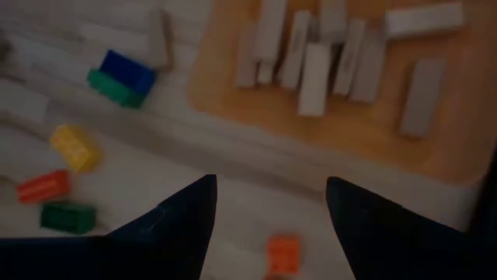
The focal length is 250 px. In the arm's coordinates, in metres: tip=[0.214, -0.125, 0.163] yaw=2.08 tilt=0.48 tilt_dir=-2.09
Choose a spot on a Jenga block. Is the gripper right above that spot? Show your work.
Jenga block: pixel (313, 90)
Spot straight below the gripper: (302, 165)
Error right in the picture ~ 0.013 m
Error up in the picture ~ 0.074 m
Picture right, in the arm's axes = (cos(yaw), sin(yaw)) = (cos(2.08), sin(2.08)) = (-0.487, 0.873)
Picture up, in the arm's axes = (-sin(yaw), cos(yaw)) = (-0.873, -0.487)
Move = error right * picture right + error up * picture up = 0.013 * (-0.487, 0.873) + 0.074 * (-0.873, -0.487) = (-0.071, -0.025) m
Target = tip + move = (0.214, -0.125) + (-0.071, -0.025) = (0.143, -0.150) m
Length of the move = sqrt((-0.071)**2 + (-0.025)**2) = 0.075 m
Lined up (within 0.02 m)? 0.075 >= 0.02, so no
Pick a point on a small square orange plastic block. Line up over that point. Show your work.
Small square orange plastic block: pixel (283, 245)
Spot straight below the gripper: (302, 165)
Error right in the picture ~ -0.019 m
Error up in the picture ~ -0.082 m
Picture right, in the arm's axes = (cos(yaw), sin(yaw)) = (cos(2.08), sin(2.08)) = (-0.487, 0.873)
Picture up, in the arm's axes = (-sin(yaw), cos(yaw)) = (-0.873, -0.487)
Move = error right * picture right + error up * picture up = -0.019 * (-0.487, 0.873) + (-0.082) * (-0.873, -0.487) = (0.081, 0.023) m
Target = tip + move = (0.214, -0.125) + (0.081, 0.023) = (0.295, -0.102) m
Length of the move = sqrt(0.081**2 + 0.023**2) = 0.084 m
Lined up to begin with (within 0.02 m)? 0.084 >= 0.02, so no
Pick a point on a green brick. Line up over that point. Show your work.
Green brick: pixel (67, 217)
Spot straight below the gripper: (302, 165)
Error right in the picture ~ -0.292 m
Error up in the picture ~ -0.071 m
Picture right, in the arm's axes = (cos(yaw), sin(yaw)) = (cos(2.08), sin(2.08)) = (-0.487, 0.873)
Picture up, in the arm's axes = (-sin(yaw), cos(yaw)) = (-0.873, -0.487)
Move = error right * picture right + error up * picture up = -0.292 * (-0.487, 0.873) + (-0.071) * (-0.873, -0.487) = (0.204, -0.220) m
Target = tip + move = (0.214, -0.125) + (0.204, -0.220) = (0.418, -0.345) m
Length of the move = sqrt(0.204**2 + (-0.220)**2) = 0.300 m
Lined up to begin with (within 0.02 m)? 0.300 >= 0.02, so no
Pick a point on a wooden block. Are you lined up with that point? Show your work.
Wooden block: pixel (430, 67)
Spot straight below the gripper: (302, 165)
Error right in the picture ~ 0.123 m
Error up in the picture ~ 0.096 m
Picture right, in the arm's axes = (cos(yaw), sin(yaw)) = (cos(2.08), sin(2.08)) = (-0.487, 0.873)
Picture up, in the arm's axes = (-sin(yaw), cos(yaw)) = (-0.873, -0.487)
Move = error right * picture right + error up * picture up = 0.123 * (-0.487, 0.873) + 0.096 * (-0.873, -0.487) = (-0.144, 0.061) m
Target = tip + move = (0.214, -0.125) + (-0.144, 0.061) = (0.070, -0.064) m
Length of the move = sqrt((-0.144)**2 + 0.061**2) = 0.156 m
Lined up (within 0.02 m)? 0.156 >= 0.02, so no
